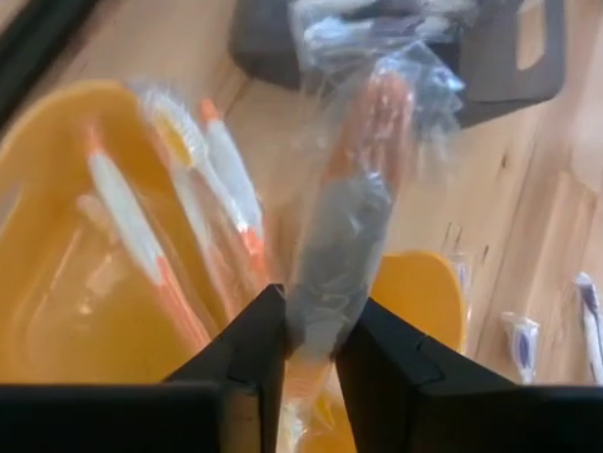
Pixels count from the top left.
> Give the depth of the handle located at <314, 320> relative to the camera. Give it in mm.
82 mm
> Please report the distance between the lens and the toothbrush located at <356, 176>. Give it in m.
0.070 m
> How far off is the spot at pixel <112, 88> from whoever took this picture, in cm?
14.7 cm
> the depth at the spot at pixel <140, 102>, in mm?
148 mm
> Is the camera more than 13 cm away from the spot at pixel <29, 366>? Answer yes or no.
yes
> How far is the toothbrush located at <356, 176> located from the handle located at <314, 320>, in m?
0.031 m
